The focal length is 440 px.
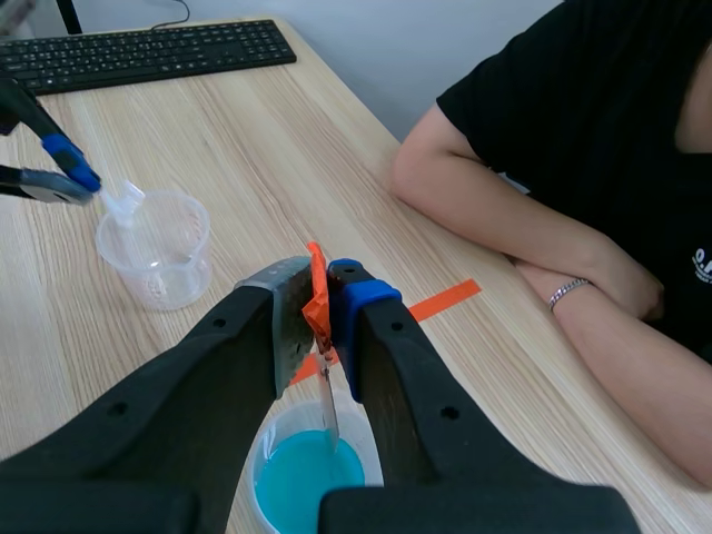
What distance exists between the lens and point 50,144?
0.217m

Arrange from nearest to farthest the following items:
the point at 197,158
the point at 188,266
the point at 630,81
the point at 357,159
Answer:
the point at 188,266
the point at 630,81
the point at 197,158
the point at 357,159

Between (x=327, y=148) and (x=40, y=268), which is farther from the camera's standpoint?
(x=327, y=148)

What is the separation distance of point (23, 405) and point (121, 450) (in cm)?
40.3

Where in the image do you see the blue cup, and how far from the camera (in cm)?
(303, 480), 34.4 cm

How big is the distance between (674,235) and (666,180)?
0.062 meters

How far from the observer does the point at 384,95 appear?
0.891 meters

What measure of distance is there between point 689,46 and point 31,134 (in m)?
0.736

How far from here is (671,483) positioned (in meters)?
0.406

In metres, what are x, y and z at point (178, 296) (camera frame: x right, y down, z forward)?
(-0.175, 0.030, 0.411)

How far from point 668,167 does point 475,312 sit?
24.4 centimetres

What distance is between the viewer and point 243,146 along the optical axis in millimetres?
590

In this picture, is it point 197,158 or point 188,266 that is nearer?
point 188,266

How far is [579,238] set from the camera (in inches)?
19.10

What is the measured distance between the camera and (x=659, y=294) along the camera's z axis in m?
0.504

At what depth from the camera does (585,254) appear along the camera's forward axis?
482 mm

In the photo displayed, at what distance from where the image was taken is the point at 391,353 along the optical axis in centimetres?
8.1

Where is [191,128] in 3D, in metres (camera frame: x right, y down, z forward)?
(-0.235, -0.187, 0.594)

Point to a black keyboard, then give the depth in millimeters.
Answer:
[144,50], 659 millimeters
